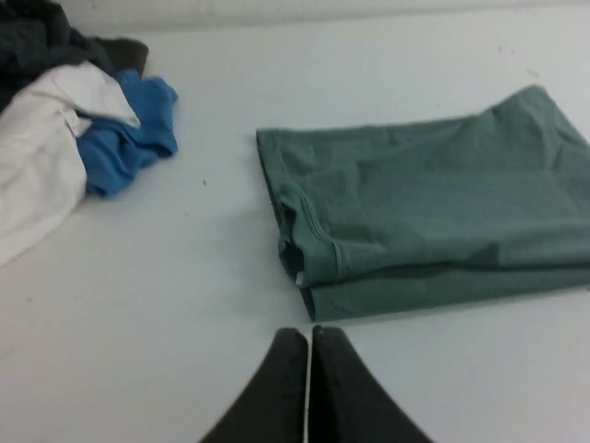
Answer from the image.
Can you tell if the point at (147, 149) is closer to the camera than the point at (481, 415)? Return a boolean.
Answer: false
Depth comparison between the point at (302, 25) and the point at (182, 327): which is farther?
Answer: point at (302, 25)
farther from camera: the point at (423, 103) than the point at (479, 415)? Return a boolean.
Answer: true
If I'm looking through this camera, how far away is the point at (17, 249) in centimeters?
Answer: 43.7
